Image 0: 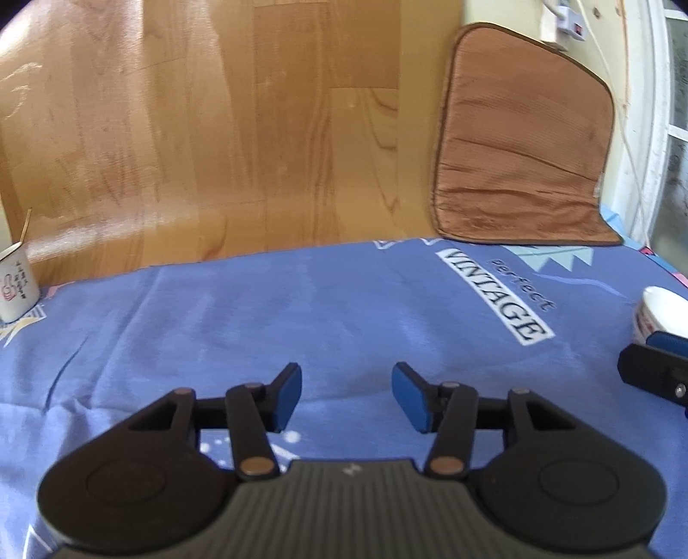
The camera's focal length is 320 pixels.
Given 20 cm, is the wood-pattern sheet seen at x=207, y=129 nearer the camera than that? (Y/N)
N
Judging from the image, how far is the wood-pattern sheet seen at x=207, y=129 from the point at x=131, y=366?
~29.3 cm
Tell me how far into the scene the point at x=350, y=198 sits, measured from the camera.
~41.2 cm
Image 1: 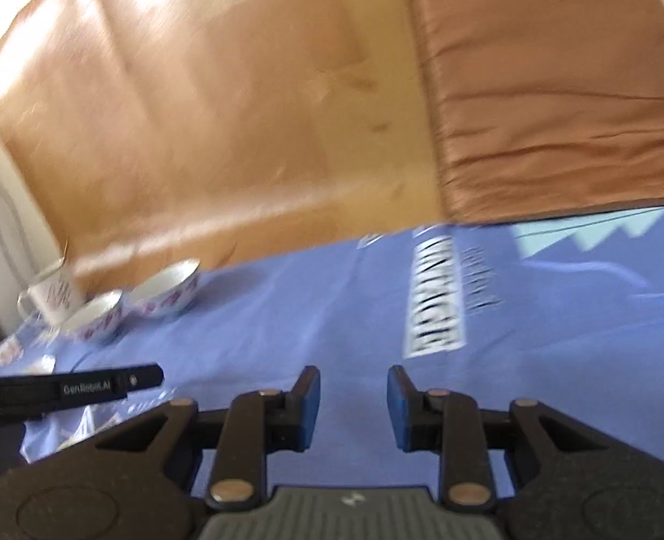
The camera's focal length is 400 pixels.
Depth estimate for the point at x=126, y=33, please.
~43.7 cm
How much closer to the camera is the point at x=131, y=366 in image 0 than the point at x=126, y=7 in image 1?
21.7 cm
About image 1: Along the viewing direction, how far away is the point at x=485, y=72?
~36.7 cm
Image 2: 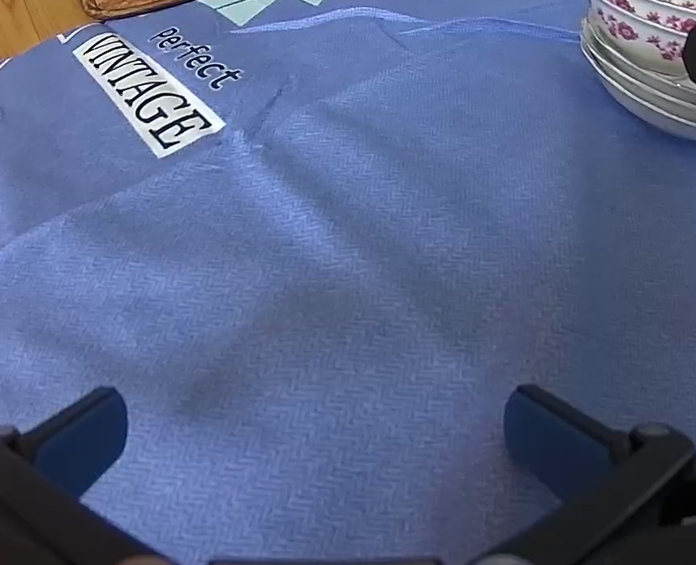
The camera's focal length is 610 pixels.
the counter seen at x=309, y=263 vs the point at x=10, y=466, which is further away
The counter seen at x=309, y=263
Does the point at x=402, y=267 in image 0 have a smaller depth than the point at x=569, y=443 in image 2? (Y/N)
N
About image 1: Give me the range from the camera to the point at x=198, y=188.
~54.1 cm
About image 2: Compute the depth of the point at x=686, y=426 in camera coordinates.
~16.2 cm
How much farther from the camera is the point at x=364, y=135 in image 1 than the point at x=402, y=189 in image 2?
22.4 cm
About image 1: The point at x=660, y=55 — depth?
~28.9 cm
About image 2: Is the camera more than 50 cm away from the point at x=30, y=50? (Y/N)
N
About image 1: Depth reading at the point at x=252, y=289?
~41.6 cm
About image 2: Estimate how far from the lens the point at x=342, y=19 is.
~33.2 cm
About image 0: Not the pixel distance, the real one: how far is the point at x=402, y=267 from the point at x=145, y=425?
~28.6 cm
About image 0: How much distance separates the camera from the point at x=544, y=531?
~3.6 cm
